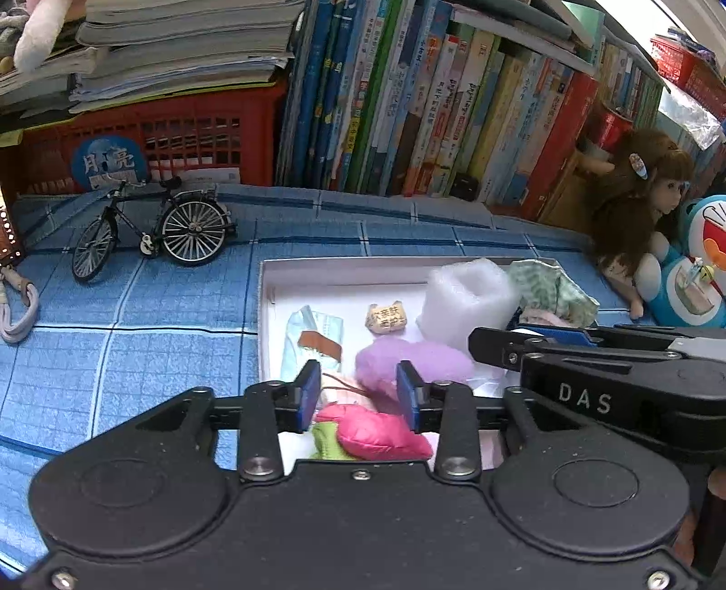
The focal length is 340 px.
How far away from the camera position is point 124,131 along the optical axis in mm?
246

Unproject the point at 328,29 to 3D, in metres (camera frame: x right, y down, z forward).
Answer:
(-0.029, -0.228, 0.237)

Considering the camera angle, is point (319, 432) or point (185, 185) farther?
point (185, 185)

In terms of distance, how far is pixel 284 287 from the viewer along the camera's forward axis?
26.7 centimetres

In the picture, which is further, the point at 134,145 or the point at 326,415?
the point at 134,145

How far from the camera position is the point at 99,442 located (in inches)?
2.11

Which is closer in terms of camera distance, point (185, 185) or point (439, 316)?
point (439, 316)

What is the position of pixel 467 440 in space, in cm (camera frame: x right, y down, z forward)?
(2.4, 3.5, 6.8)

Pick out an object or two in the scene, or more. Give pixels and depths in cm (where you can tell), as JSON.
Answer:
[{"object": "blue checked tabletop", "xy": [135, 317], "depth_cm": 22.6}, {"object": "brown cord", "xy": [354, 385]}, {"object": "lilac plush cushion", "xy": [437, 361], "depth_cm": 20.5}, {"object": "bright pink padded cushion", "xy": [380, 435], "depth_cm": 14.0}, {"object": "green knit scrap", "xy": [325, 442], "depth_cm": 14.6}]

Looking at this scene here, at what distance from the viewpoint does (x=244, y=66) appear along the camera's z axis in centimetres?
22.0

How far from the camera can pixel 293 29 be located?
0.729 feet

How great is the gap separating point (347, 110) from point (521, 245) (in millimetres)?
260

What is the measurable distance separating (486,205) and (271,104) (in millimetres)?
327

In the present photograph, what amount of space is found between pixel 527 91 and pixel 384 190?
0.227 m

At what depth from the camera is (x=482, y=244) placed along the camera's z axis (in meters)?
0.373

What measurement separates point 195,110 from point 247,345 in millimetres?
212

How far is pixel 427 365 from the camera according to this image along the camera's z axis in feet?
0.659

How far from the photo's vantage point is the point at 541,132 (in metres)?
0.371
